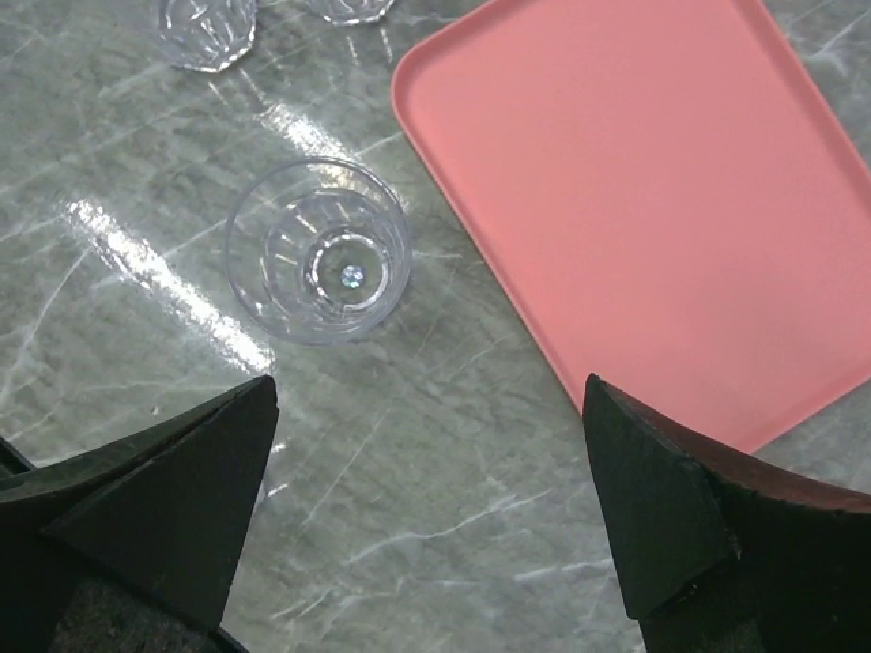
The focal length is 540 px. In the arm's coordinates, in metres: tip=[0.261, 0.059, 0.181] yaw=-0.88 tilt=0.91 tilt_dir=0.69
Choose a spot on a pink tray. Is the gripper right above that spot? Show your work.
Pink tray: pixel (643, 162)
Going straight down, the gripper lands at: (439, 364)
Error right in the image ≈ 0.123 m
Error up in the image ≈ 0.123 m
Image right, in the arm's axes = (cos(yaw), sin(yaw)) = (cos(-0.88), sin(-0.88)) = (0.637, -0.771)
Image up, in the arm's axes = (-sin(yaw), cos(yaw)) = (0.771, 0.637)
Move = error right × image right + error up × image up = 0.123 × (0.637, -0.771) + 0.123 × (0.771, 0.637) = (0.173, -0.016) m
Target = tip + move = (0.261, 0.059) + (0.173, -0.016) = (0.434, 0.043) m
Length of the move = √(0.173² + (-0.016)²) = 0.174 m
Lined up (within 0.02 m)? 0.174 ≥ 0.02, so no
